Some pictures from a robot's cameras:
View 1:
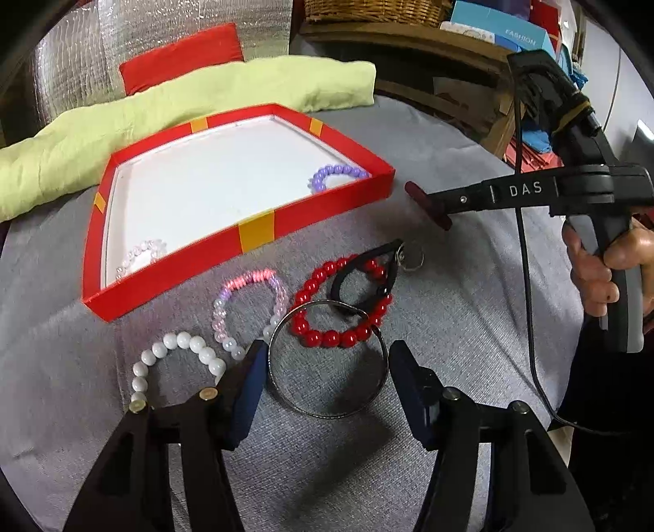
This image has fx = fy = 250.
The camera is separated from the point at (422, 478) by 0.095 m.
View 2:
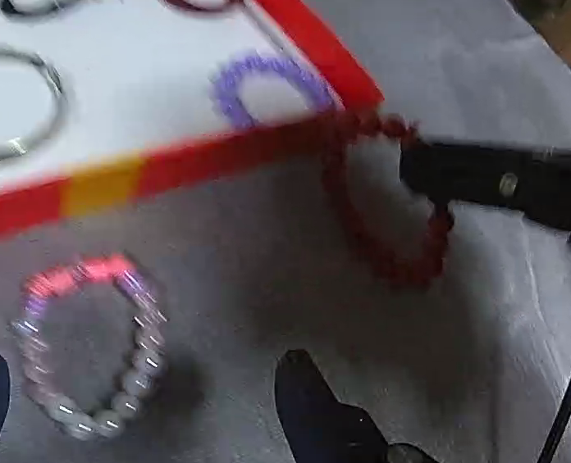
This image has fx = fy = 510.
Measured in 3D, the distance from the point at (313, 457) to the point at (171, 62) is 0.190 m.
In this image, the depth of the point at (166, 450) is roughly 0.137 m.
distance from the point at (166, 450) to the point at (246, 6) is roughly 0.237 m
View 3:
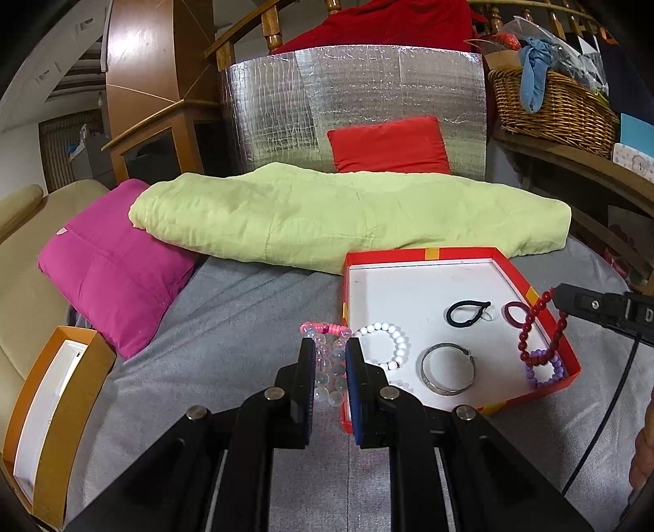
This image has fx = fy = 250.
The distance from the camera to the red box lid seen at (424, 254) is 0.383 m.
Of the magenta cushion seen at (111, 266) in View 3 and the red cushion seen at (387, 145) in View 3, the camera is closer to the magenta cushion.
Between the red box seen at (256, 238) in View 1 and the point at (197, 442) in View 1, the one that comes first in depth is the point at (197, 442) in View 1.
